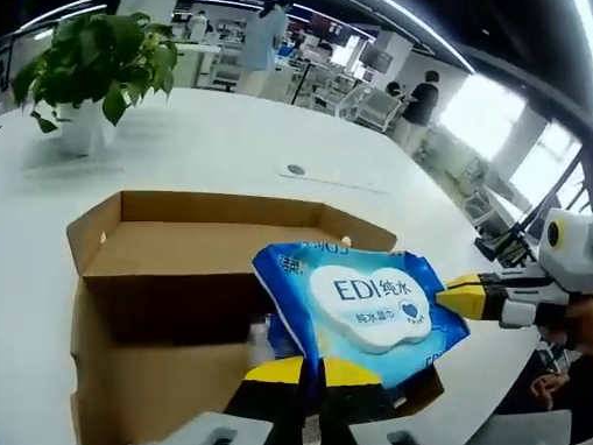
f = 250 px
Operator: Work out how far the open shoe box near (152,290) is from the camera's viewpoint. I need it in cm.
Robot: 16.8 cm
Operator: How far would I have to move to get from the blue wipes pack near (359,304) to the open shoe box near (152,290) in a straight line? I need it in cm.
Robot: 15.9 cm
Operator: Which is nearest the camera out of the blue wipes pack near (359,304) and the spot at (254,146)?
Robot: the blue wipes pack near (359,304)
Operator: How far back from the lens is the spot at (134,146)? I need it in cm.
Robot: 42.5 cm
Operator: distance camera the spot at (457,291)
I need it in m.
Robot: 0.174 m
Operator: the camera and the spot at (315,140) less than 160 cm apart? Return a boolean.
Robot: true
